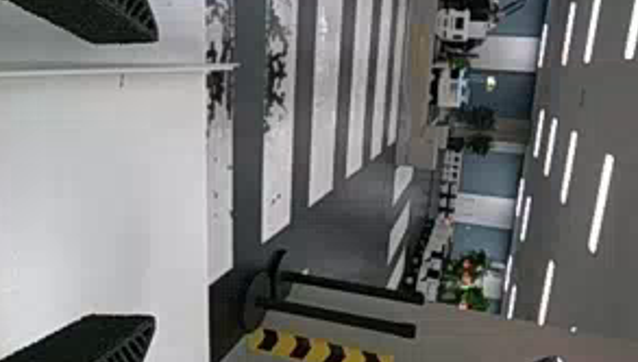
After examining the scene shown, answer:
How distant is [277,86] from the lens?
2577 millimetres

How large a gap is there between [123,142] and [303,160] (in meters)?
2.673

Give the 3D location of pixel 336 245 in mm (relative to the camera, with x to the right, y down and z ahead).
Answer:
(155, 564, 4145)

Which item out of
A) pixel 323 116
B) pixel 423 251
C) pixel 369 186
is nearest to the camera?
pixel 323 116

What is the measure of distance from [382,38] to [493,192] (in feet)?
35.217

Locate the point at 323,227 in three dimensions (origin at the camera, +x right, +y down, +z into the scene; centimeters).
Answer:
(3.7, 36.7, 370.3)

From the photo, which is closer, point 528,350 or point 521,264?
point 528,350

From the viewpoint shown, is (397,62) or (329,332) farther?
(397,62)

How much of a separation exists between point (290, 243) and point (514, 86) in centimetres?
1267.6

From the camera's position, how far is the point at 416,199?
32.624 ft

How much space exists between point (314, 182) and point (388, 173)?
3049 mm

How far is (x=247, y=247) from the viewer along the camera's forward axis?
97.66 inches

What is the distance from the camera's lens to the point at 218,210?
2.136 m

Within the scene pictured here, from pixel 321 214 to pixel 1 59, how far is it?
10.881 ft

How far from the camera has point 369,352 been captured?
96.74 inches

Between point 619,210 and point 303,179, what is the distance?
394.4 cm

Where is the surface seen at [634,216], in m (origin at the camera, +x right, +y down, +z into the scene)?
(3.146, 0.360, 4.577)

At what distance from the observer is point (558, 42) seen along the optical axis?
10.687 m

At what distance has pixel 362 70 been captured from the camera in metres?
4.253

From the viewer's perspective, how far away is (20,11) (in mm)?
342

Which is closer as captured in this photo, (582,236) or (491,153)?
(582,236)

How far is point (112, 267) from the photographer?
45.5 cm

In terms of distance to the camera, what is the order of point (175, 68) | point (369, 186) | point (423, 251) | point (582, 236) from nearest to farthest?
point (175, 68) → point (369, 186) → point (582, 236) → point (423, 251)
